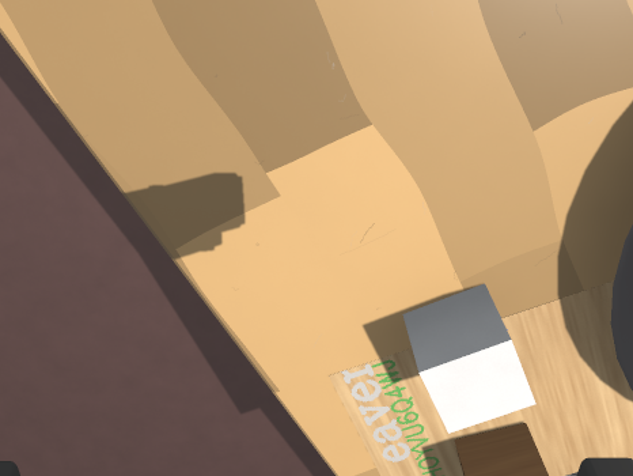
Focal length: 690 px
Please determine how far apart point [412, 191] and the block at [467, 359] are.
roughly 6.6 cm
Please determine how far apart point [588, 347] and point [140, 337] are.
roughly 128.5 cm
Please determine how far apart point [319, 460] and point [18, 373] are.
roughly 74.2 cm
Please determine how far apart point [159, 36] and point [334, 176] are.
roughly 7.9 cm
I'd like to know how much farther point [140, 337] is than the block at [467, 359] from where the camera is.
By about 122.0 cm.
